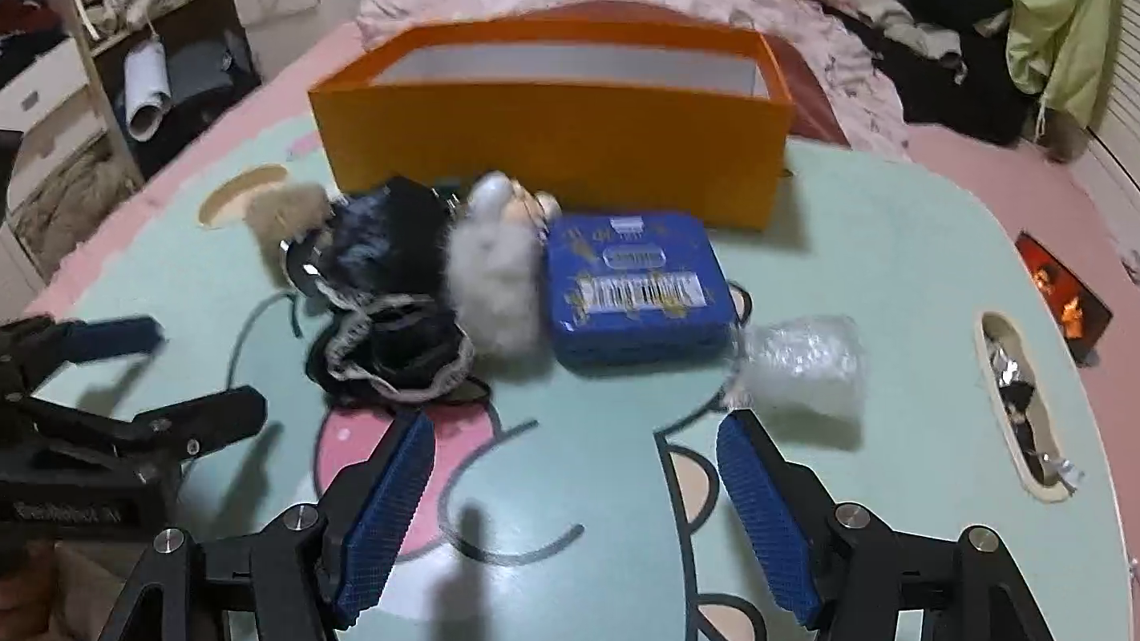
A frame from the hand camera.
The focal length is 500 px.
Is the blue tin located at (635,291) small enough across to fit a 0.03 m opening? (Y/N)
N
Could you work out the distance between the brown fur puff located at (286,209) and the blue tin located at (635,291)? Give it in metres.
The 3D distance between the brown fur puff located at (286,209) and the blue tin located at (635,291) comes to 0.166 m.
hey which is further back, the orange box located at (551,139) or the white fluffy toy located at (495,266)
Of the orange box located at (551,139) and the white fluffy toy located at (495,266), the more distant from the viewpoint is the orange box.
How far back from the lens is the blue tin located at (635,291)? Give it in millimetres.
The distance from the camera to the blue tin located at (635,291) is 167 mm.
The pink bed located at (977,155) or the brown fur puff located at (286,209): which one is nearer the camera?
Comparing how far the pink bed located at (977,155) and the brown fur puff located at (286,209) are from the camera, the nearer is the brown fur puff.
